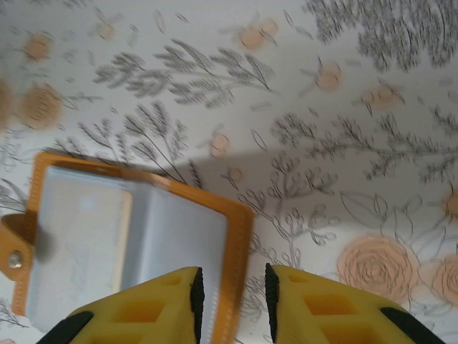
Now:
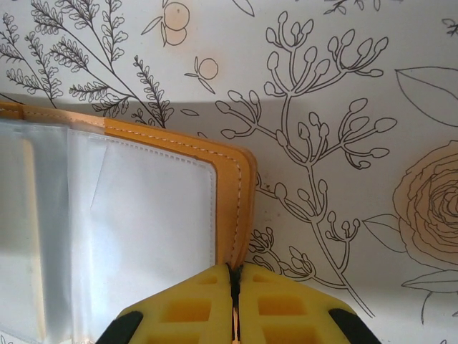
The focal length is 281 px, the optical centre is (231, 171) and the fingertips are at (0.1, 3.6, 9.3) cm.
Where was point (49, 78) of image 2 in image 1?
[126, 162]
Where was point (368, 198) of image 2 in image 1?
[323, 262]
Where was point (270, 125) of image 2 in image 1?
[270, 213]
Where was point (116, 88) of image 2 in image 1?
[173, 176]
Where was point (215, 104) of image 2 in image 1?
[237, 196]
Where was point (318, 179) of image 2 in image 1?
[295, 248]
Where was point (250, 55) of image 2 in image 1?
[262, 171]
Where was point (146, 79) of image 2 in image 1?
[195, 174]
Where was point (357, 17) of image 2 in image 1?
[322, 162]
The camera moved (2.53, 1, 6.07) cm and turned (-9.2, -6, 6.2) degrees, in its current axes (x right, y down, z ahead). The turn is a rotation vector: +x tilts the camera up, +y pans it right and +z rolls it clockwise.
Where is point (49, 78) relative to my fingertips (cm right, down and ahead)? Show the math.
Same point in image 1: (126, 162)
Lens distortion: small
With the camera's turn undone = (126, 162) rotated by (9.2, 6, -6.2) degrees = (154, 127)
Shift in x = 154 - 49 = 105 px
Pixels from centre = 154 - 231 = -77 px
Depth = (focal length * move right - pixels from centre * move ahead) / shift = (281 * 2.53 - (-77) * 6.07) / 105 = (710.93 - (-467.39)) / 105 = 1178.32 / 105 = 11.2 cm
Right of the camera ~ -7.4 cm
Down from the camera ~ -3.8 cm
Offset = (right, down, depth) - fingertips = (-7.4, -3.8, 11.2) - (0.1, 3.6, 9.3) = (-7.5, -7.4, 1.9) cm
Is that point where the fingertips would close? no
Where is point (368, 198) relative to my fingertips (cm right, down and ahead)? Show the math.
Same point in image 1: (323, 262)
Lens distortion: small
With the camera's turn undone = (323, 262) rotated by (9.2, 6, -6.2) degrees = (360, 205)
Shift in x = 360 - 368 = -8 px, too small to triangulate
Depth ~ 8.8 cm
Right of the camera = (x - centre x) * depth / focal length = (368 - 231) * 8.8 / 281 = 4.3 cm
Down from the camera = (y - centre y) * depth / focal length = (198 - 171) * 8.8 / 281 = 0.8 cm
Offset = (right, down, depth) - fingertips = (4.3, 0.8, 8.8) - (0.1, 3.6, 9.3) = (4.2, -2.8, -0.5) cm
Is that point where the fingertips would close? no
